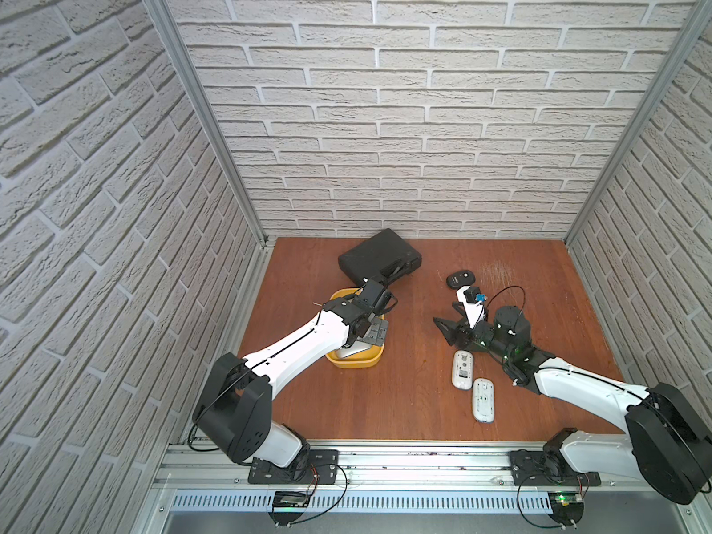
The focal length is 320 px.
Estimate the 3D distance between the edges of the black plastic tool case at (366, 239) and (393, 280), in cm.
20.2
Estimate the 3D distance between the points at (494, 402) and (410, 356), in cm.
25.3
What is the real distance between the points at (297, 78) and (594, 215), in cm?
102.7
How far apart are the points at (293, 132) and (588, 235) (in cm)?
105.1
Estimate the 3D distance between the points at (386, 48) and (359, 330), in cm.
67.5
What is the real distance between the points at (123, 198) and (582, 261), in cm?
134.6
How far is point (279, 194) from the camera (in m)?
1.115
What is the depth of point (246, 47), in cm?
77.8
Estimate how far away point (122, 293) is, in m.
0.632
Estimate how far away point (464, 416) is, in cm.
83.2
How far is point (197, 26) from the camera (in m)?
0.751
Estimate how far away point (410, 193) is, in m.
1.116
